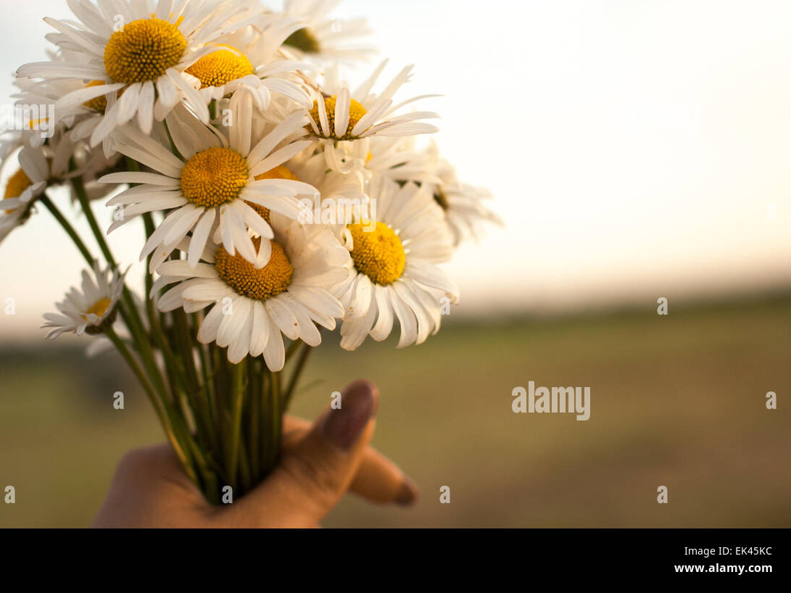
From where the picture was taken, the yellow flower center at (143, 51) is about 20 centimeters away.
The camera is separated from the bouquet of daisies at (228, 201) by 21 centimeters.
In camera coordinates, the white daisy flower at (141, 48) has a depth of 20 centimeters.
In camera coordinates, pixel (130, 202) has a depth of 21 centimeters.
Measured in 3D, the distance from pixel (410, 335) to the bouquet of daisies at (228, 201) is 7 centimeters.
